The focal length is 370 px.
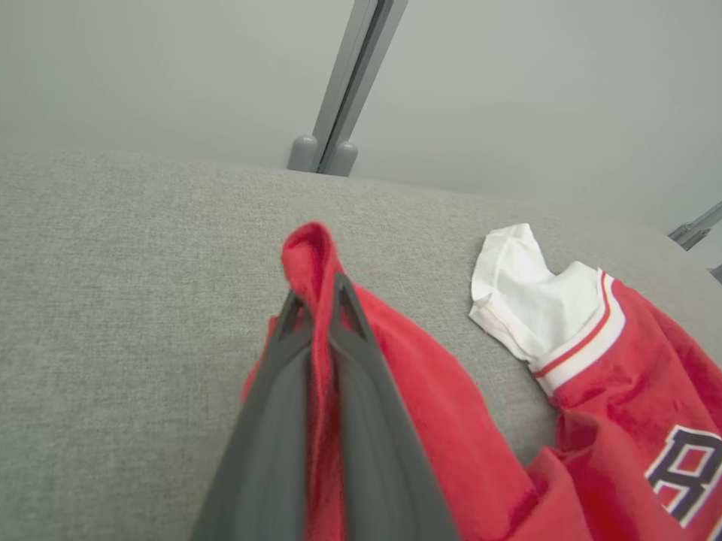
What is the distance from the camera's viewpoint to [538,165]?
72.1 cm

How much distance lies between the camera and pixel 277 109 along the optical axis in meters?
0.51

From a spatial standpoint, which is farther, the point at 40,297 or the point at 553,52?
the point at 553,52

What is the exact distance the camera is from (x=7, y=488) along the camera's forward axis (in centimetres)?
11.0

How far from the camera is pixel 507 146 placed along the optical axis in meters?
0.67

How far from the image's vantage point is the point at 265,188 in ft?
0.87

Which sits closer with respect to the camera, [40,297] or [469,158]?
[40,297]

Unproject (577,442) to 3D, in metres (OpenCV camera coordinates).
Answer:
(0.108, 0.087, 0.193)

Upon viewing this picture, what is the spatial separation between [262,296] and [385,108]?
17.89 inches

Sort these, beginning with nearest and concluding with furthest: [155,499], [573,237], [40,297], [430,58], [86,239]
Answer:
[155,499], [40,297], [86,239], [573,237], [430,58]

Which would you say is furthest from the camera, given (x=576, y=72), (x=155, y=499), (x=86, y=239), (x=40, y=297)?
(x=576, y=72)

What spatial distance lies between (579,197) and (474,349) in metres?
0.75

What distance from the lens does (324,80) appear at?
496 mm

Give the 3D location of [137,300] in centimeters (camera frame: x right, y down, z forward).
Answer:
(-10.9, 1.5, 17.0)

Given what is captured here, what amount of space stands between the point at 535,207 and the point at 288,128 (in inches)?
13.92

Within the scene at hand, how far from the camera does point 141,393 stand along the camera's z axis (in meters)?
0.14

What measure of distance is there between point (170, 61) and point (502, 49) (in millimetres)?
452

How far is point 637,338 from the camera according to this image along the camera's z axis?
23.9cm

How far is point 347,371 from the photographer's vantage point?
73 mm

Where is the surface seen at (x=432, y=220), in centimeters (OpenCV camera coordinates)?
(5.8, -4.2, 31.1)

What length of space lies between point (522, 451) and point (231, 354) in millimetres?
152

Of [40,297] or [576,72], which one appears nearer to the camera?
[40,297]

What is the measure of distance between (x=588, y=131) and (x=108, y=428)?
2.653 feet
